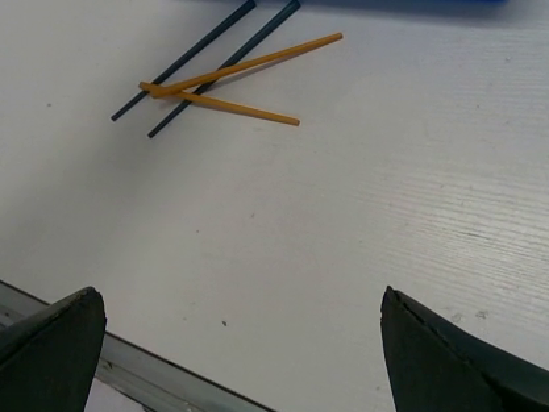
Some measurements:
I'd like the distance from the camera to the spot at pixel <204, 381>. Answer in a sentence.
I'd say 0.399 m.
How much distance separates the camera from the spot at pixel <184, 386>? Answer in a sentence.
I'd say 0.406 m.
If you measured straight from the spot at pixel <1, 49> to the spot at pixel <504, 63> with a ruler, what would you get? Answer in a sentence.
They're about 0.639 m apart.
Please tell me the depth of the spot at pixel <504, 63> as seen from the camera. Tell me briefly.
Roughly 0.368 m from the viewpoint.
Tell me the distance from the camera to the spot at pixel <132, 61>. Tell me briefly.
0.561 m.
